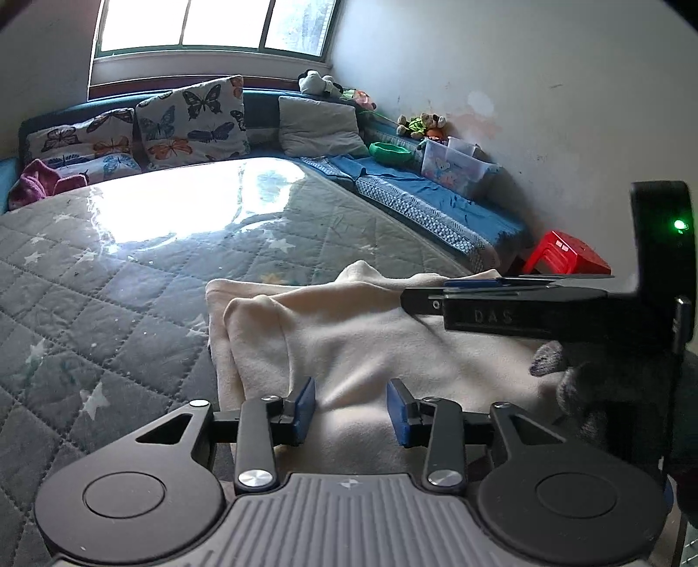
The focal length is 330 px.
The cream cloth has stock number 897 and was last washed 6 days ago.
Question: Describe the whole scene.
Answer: A gripper with two jaws is in front of a cream cloth on a grey quilted surface with a star pattern, and another black device marked DAS is at the right. Behind it, blue seating holds butterfly-print cushions, soft toys, a green bowl and a plastic bin. A bright window lights the room from the back, and a red plastic item stands near the right wall.

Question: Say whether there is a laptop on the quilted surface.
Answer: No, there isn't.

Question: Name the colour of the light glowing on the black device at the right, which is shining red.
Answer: It's green, not red.

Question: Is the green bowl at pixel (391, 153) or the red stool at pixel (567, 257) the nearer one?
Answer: the red stool

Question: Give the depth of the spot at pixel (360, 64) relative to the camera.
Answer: 2.08 m

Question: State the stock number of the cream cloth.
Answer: 897

